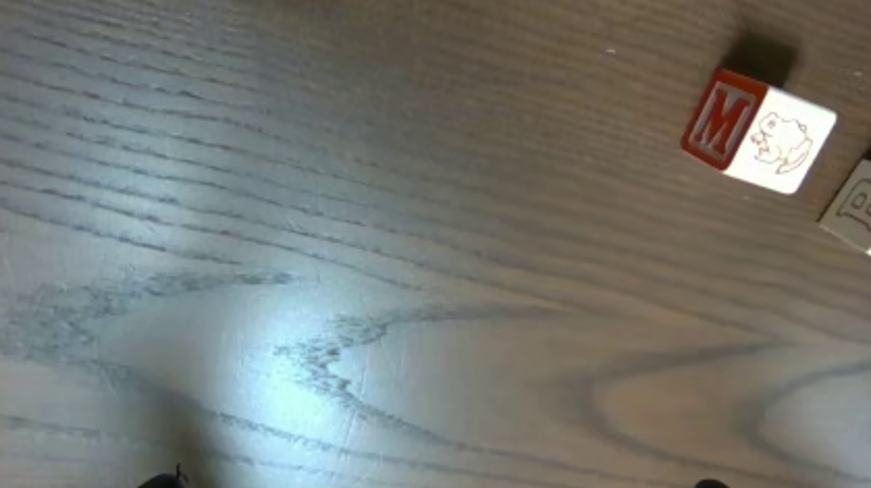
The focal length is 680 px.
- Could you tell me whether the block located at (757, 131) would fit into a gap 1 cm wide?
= no
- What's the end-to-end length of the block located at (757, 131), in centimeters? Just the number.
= 4.1
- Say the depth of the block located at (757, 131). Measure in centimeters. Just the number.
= 21.3
